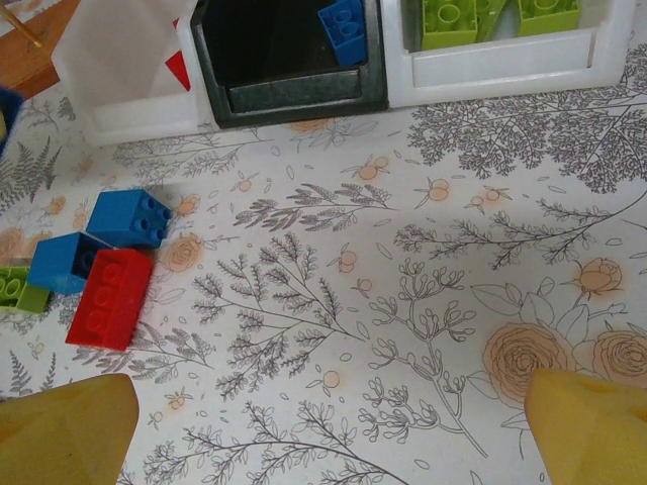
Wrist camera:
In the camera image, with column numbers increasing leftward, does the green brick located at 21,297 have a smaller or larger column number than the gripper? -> Larger
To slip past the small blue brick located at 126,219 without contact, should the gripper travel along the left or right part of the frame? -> Right
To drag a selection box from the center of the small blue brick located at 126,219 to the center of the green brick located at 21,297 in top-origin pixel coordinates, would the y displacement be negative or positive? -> Positive
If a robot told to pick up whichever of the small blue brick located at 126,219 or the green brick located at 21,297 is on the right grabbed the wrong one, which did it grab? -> The green brick
